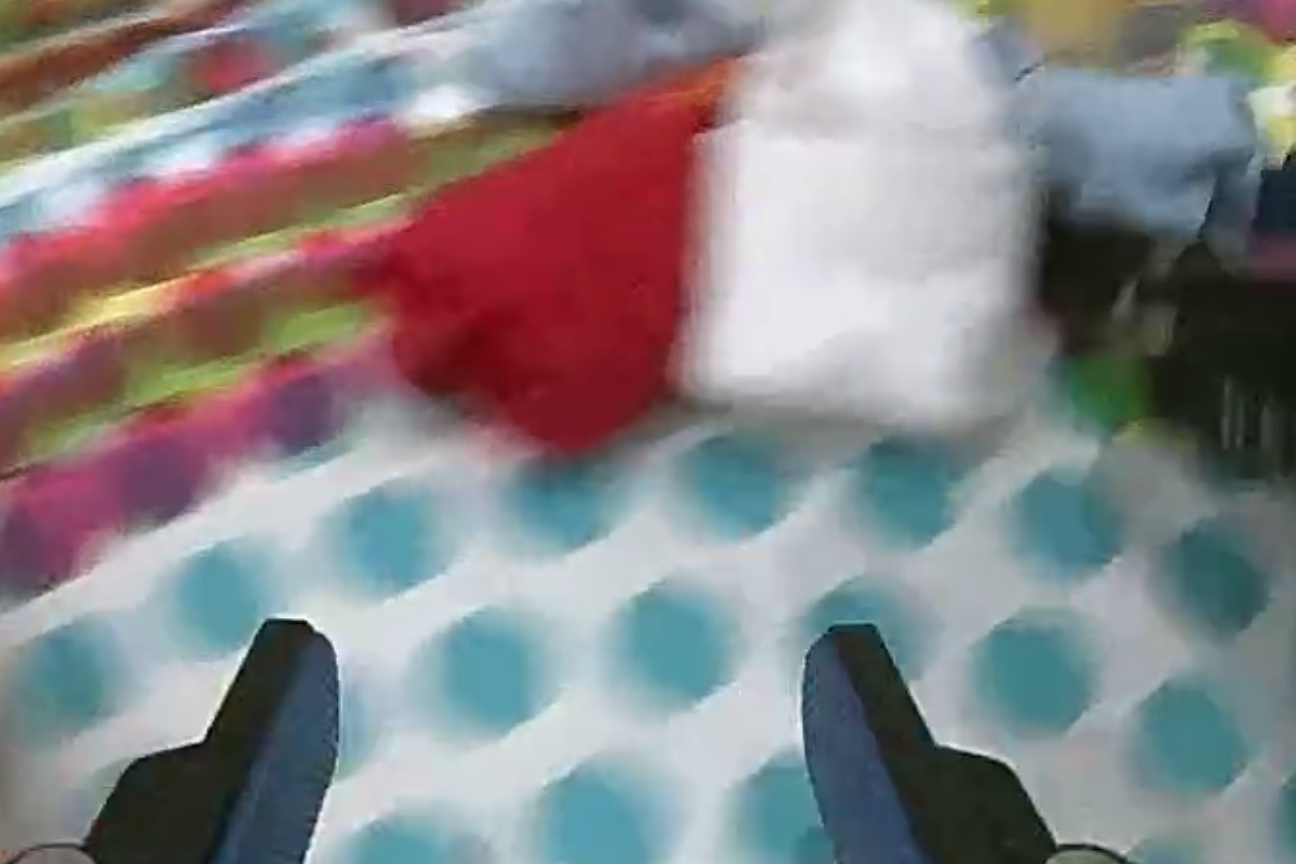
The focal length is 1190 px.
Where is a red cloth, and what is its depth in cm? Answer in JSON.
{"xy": [569, 271], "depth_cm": 21.4}
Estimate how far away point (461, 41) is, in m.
0.324
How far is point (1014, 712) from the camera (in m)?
0.195
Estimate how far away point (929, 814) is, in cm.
8.3
